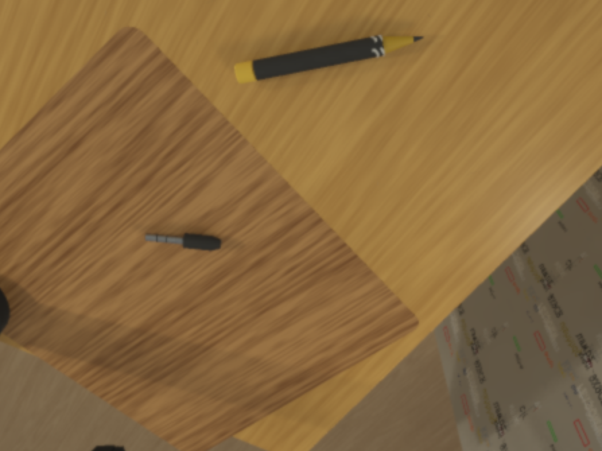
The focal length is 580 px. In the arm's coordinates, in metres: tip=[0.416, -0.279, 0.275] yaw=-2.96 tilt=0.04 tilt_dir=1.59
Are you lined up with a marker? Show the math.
Marker: at (319, 57)
Spot straight below the gripper: (341, 55)
Offset right in the picture ≈ -0.014 m
Offset up in the picture ≈ -0.001 m
Picture right, in the arm's axes = (cos(yaw), sin(yaw)) = (cos(-2.96), sin(-2.96)) = (-0.984, -0.181)
Picture up, in the arm's axes = (-sin(yaw), cos(yaw)) = (0.181, -0.984)
Move = offset right * picture right + offset up * picture up = -0.014 * (-0.984, -0.181) + (-0.001) * (0.181, -0.984) = (0.014, 0.004) m
New position = tip + move = (0.416, -0.279) + (0.014, 0.004) = (0.430, -0.275) m
Distance to move = sqrt(0.014^2 + 0.004^2) = 0.015 m
Lined up (within 0.02 m)? 0.015 < 0.02, so yes
